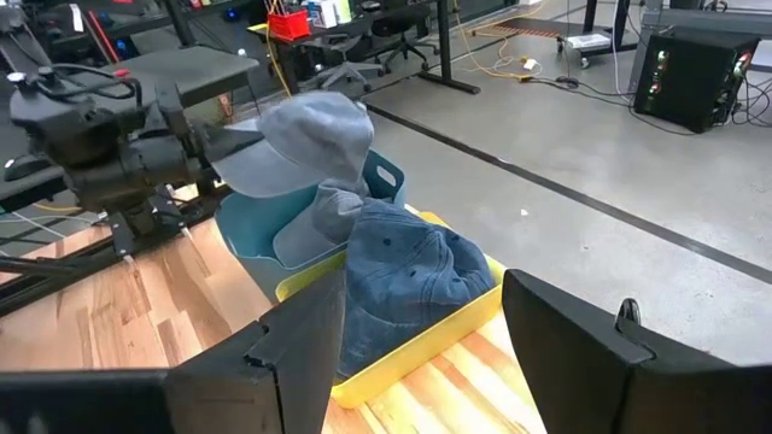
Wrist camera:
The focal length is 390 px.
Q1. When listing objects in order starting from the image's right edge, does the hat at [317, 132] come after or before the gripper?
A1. After

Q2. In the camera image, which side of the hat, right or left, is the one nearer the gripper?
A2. Right

